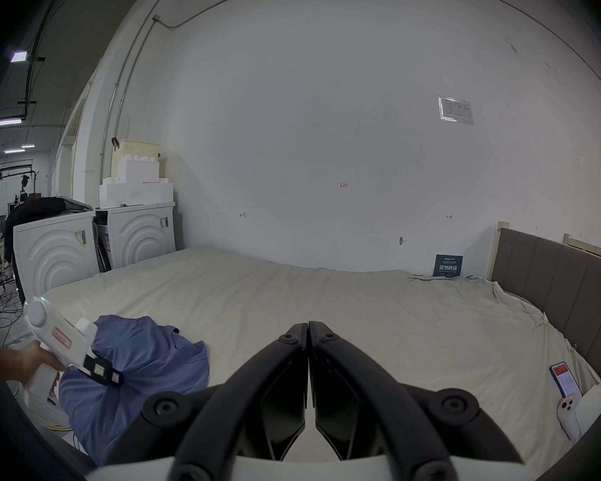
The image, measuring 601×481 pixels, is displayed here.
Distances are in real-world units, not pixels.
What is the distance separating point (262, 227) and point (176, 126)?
1256 mm

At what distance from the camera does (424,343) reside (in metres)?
0.438

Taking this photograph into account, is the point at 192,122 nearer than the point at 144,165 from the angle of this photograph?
No

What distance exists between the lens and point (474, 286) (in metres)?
0.728

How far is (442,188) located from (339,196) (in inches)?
22.99

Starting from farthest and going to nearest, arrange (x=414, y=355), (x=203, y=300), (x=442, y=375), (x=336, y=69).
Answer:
(x=336, y=69) > (x=203, y=300) > (x=414, y=355) > (x=442, y=375)

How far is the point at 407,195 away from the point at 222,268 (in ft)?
3.464

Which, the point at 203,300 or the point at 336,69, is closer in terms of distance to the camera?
the point at 203,300

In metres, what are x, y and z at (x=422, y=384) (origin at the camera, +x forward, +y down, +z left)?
(0.312, 0.316, -0.259)

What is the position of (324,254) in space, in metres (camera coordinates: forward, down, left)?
(1.160, 0.079, -0.140)

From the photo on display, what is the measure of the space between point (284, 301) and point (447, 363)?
0.561 metres

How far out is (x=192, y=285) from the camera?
2.566ft

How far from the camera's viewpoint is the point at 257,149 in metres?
1.179

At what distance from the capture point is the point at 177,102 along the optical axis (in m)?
1.333

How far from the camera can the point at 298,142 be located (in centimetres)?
109.2

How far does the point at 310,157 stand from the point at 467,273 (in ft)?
3.783

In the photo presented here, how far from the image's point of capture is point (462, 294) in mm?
672

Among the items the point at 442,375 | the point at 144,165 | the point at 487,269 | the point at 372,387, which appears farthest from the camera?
the point at 144,165

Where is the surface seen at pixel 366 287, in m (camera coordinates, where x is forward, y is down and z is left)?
(0.838, 0.206, -0.287)

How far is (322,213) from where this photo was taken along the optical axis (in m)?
1.122

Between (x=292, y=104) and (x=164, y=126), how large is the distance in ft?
4.322

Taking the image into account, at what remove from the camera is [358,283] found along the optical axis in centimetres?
88.1

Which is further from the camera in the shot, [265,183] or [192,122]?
[192,122]
